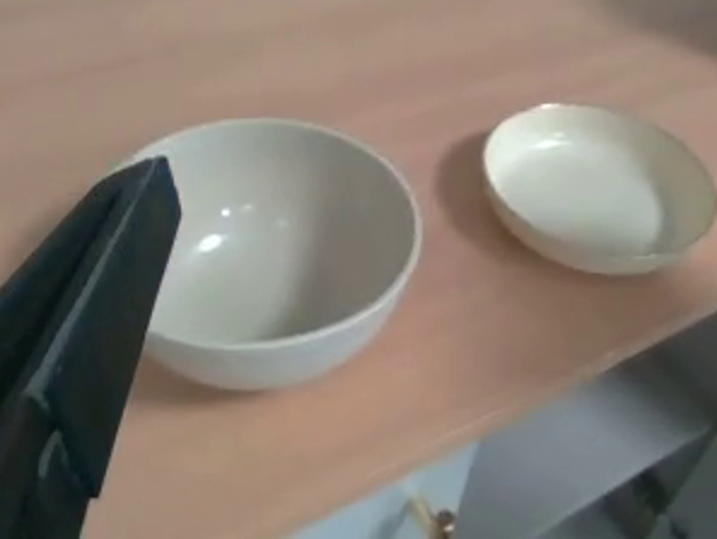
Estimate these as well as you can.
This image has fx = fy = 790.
- What's the camera's distance to the spot at pixel column 607, row 462? Reply in plain English.
- The spot at pixel column 607, row 462 lies at roughly 725 millimetres from the camera.
- Checking: how far is the spot at pixel column 636, row 532 from the spot at pixel column 481, row 228? Reply in plain English.
- Going straight from the spot at pixel column 636, row 532 to the spot at pixel column 481, row 228 covers 680 millimetres.
- I'd like to know which is nearer the camera: the spot at pixel column 189, row 119 or the spot at pixel column 481, row 228. Reply in plain English.
- From the camera's viewpoint, the closer of the spot at pixel column 189, row 119 and the spot at pixel column 481, row 228 is the spot at pixel column 481, row 228.
- please estimate depth for the spot at pixel column 225, row 160
Reply in plain English.
- In this image, the depth of the spot at pixel column 225, row 160 is roughly 381 millimetres.
- I need the actual distance from the spot at pixel column 510, row 334 to the spot at pixel column 189, row 119, not the on-screen one. Reply in plain English.
- Taking depth into account, the spot at pixel column 510, row 334 and the spot at pixel column 189, row 119 are 243 millimetres apart.
- How distant is the spot at pixel column 706, row 59 from the spot at pixel column 607, row 462? Reply in plain English.
- In the real scene, the spot at pixel column 607, row 462 and the spot at pixel column 706, row 59 are separated by 371 millimetres, point to point.
